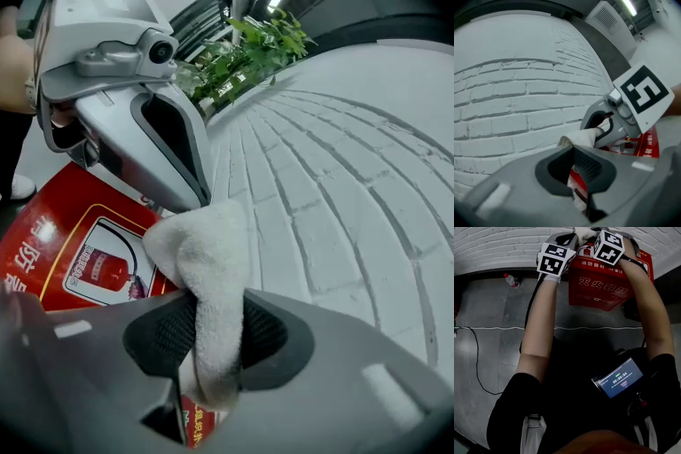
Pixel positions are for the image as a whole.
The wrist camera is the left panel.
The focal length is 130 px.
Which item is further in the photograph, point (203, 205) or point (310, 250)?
point (310, 250)

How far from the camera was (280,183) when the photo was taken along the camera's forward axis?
0.242 meters

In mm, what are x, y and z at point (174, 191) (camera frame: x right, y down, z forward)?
(-29, -20, 70)

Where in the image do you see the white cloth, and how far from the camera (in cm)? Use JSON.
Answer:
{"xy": [203, 257], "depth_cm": 8.5}

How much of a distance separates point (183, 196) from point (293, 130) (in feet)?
1.314

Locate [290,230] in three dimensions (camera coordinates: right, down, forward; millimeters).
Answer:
(93, 5, 184)

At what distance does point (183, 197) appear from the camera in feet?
0.244

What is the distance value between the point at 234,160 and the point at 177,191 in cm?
43.0

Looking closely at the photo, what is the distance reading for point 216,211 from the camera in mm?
97

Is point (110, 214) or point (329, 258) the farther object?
point (329, 258)

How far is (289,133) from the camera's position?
1.015 feet

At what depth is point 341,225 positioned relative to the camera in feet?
0.458

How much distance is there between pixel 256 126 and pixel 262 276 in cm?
60.3

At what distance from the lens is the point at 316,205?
174mm

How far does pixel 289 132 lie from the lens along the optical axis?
0.312 meters

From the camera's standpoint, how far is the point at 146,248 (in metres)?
0.094

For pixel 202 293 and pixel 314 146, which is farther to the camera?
pixel 314 146

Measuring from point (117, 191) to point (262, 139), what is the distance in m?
0.450
